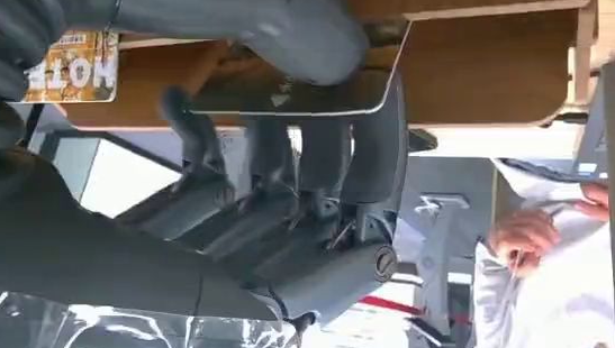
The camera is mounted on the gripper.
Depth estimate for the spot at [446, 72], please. It's roughly 15.7cm from the lens.
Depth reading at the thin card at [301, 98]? Close to 12.7cm.
